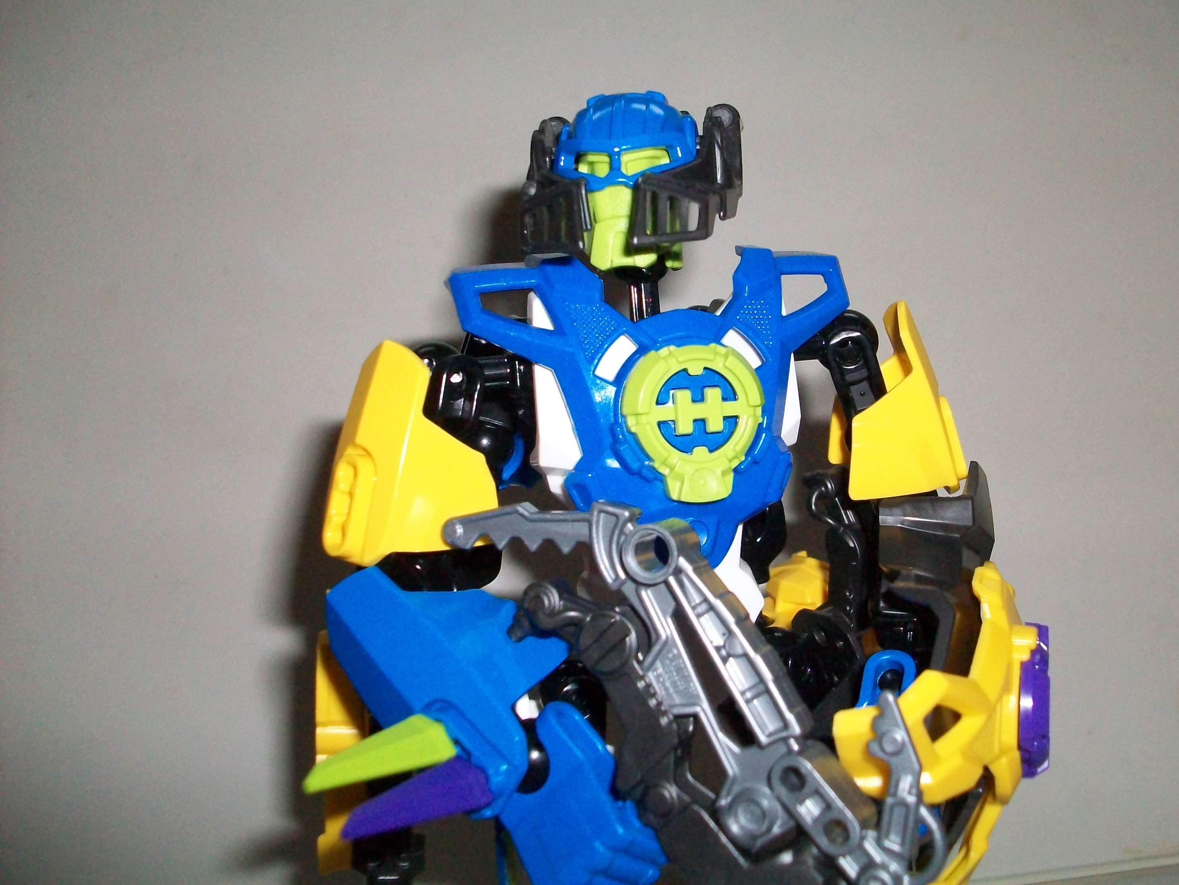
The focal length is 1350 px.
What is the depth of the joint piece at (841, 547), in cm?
27.6
